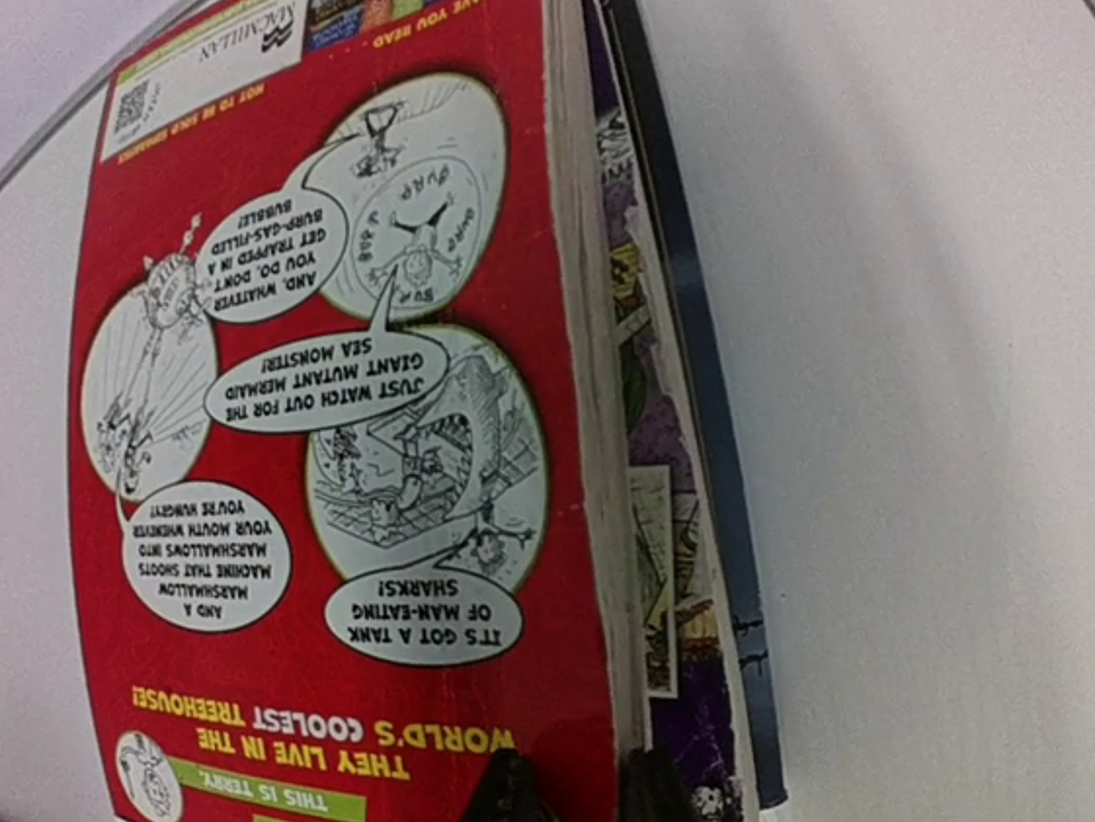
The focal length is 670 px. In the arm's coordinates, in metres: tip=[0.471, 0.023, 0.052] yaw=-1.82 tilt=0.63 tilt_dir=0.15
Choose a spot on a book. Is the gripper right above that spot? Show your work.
Book: at (381, 549)
Going straight down, the gripper lands at: (605, 771)
Offset right in the image ≈ -0.032 m
Offset up in the image ≈ 0.035 m
Image right, in the arm's axes = (cos(yaw), sin(yaw)) = (cos(-1.82), sin(-1.82)) = (-0.247, -0.969)
Image up, in the arm's axes = (-sin(yaw), cos(yaw)) = (0.969, -0.247)
Move = offset right * image right + offset up * image up = -0.032 * (-0.247, -0.969) + 0.035 * (0.969, -0.247) = (0.042, 0.022) m
Goal = tip + move = (0.471, 0.023) + (0.042, 0.022) = (0.513, 0.045) m
Length of the move = sqrt(0.042^2 + 0.022^2) = 0.047 m
Lined up (within 0.02 m)? 0.047 >= 0.02, so no
